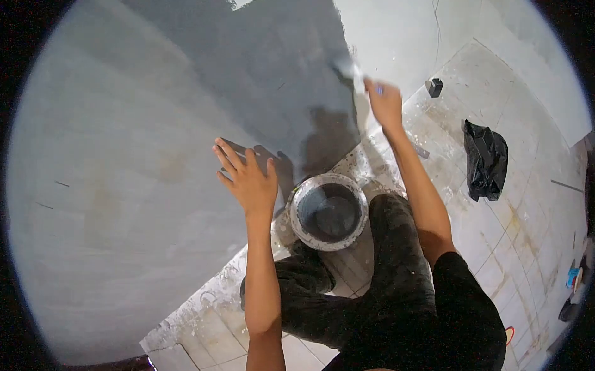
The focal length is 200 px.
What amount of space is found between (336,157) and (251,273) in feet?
2.131

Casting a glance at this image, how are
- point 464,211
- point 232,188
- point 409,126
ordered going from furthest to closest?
point 409,126, point 464,211, point 232,188

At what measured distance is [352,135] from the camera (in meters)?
0.786

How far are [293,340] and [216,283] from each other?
1.772 feet

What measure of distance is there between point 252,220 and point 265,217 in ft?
0.089

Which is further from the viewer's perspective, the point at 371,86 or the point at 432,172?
the point at 432,172

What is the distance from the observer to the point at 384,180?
2.747 feet

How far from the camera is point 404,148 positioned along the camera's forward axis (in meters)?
0.330

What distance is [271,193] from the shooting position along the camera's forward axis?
38.7 centimetres

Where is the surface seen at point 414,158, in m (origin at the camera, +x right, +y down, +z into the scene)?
(0.226, -0.055, 0.325)

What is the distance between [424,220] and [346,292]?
609 mm

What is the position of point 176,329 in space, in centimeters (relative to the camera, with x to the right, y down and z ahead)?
(-92.5, 106.5, 93.2)

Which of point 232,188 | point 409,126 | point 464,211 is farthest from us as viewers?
point 409,126

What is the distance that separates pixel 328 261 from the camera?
0.788 metres

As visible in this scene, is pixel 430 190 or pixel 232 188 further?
pixel 232 188

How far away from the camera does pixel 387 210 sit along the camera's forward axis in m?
0.580

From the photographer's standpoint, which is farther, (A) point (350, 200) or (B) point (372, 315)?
(A) point (350, 200)

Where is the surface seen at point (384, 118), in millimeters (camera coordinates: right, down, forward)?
(167, -133, 335)

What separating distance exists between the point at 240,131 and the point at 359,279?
2.472 ft

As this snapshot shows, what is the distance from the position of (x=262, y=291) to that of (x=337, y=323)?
0.298 m

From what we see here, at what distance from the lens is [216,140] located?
1.279 ft

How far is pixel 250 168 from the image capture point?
401mm

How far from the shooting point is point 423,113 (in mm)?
804
